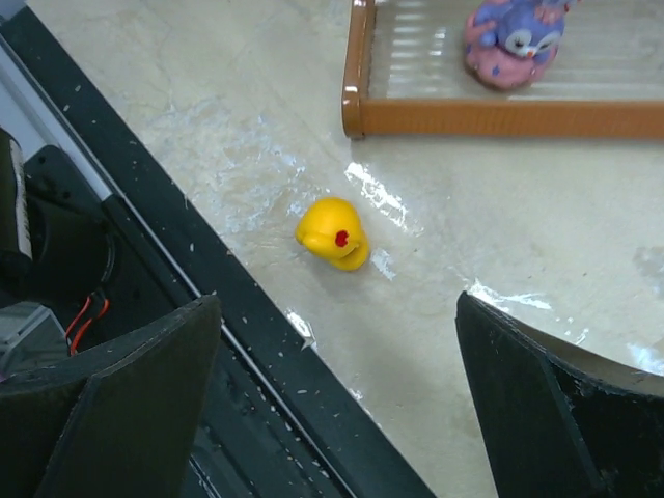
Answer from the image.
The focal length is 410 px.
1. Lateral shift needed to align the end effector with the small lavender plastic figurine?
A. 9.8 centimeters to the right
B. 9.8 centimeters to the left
A
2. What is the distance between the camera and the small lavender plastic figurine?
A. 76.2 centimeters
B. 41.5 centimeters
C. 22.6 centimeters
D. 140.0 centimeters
C
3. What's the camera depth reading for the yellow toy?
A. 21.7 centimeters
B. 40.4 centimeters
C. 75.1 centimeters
A
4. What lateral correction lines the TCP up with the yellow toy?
0.4 centimeters to the left
